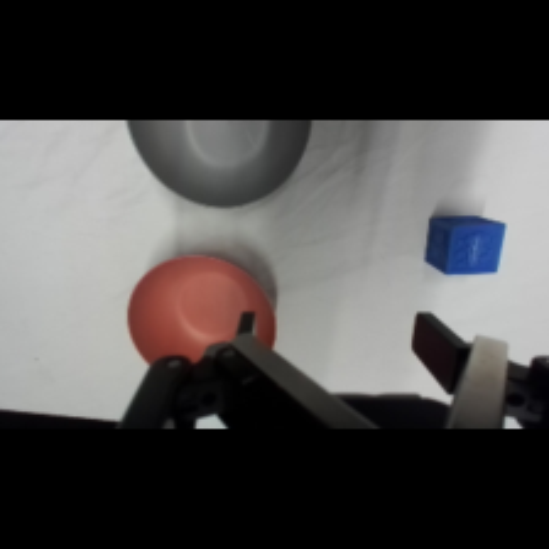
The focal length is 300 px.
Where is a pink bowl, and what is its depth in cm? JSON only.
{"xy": [197, 307], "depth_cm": 40.0}
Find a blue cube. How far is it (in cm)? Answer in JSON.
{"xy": [464, 243], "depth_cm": 31.2}
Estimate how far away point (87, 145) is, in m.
0.341
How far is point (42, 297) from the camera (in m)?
0.404
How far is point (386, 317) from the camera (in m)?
0.400
